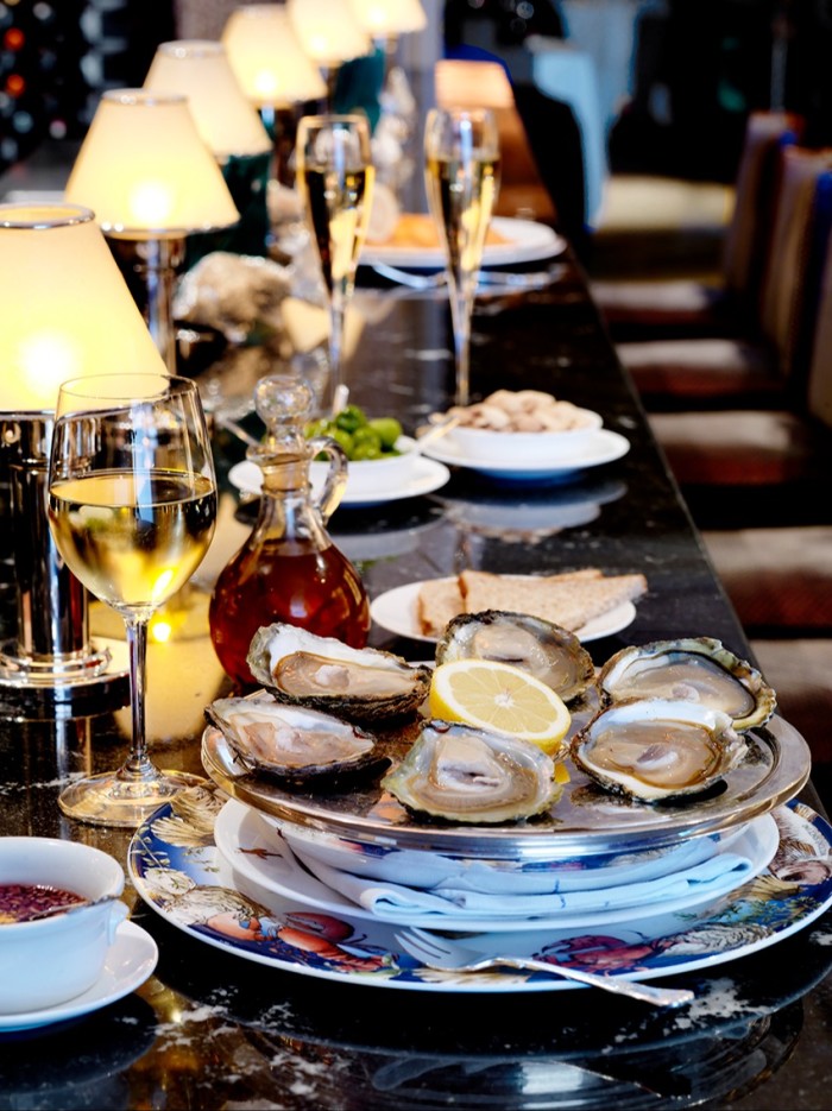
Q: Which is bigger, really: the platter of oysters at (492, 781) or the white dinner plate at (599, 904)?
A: I'd go with the platter of oysters.
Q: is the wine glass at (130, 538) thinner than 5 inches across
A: yes
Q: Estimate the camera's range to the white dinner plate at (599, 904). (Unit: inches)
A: About 45.2 inches.
